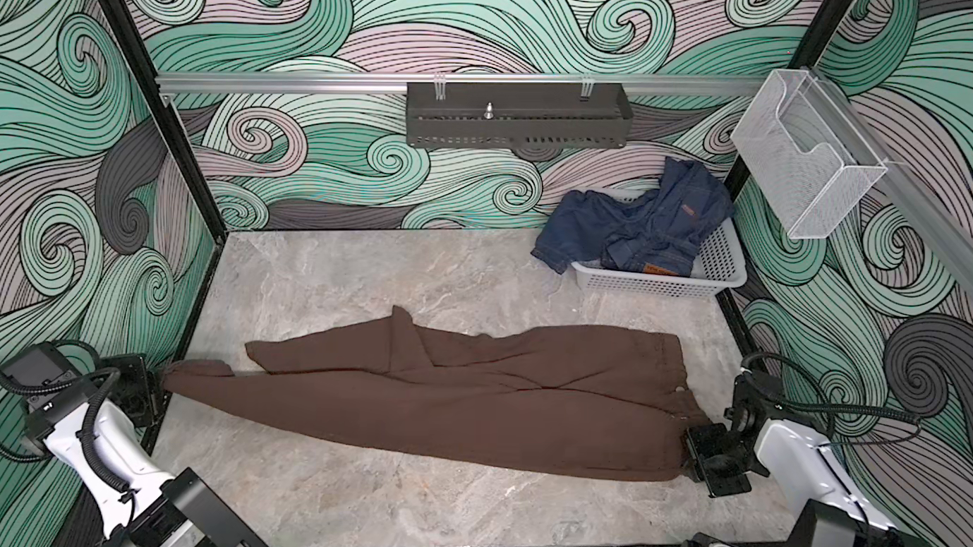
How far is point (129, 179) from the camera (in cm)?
93.5
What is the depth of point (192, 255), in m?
1.161
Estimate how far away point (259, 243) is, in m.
1.230
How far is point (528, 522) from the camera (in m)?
0.820
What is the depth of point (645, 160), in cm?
114.3
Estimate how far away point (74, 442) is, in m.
0.489
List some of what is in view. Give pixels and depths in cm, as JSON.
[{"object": "white plastic laundry basket", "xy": [721, 263], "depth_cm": 110.5}, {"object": "navy blue trousers", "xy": [658, 231], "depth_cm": 116.1}]
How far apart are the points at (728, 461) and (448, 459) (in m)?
0.427
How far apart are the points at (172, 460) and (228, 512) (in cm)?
54.6
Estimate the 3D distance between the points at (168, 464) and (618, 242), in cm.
100.1
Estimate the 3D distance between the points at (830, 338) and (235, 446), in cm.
106.5
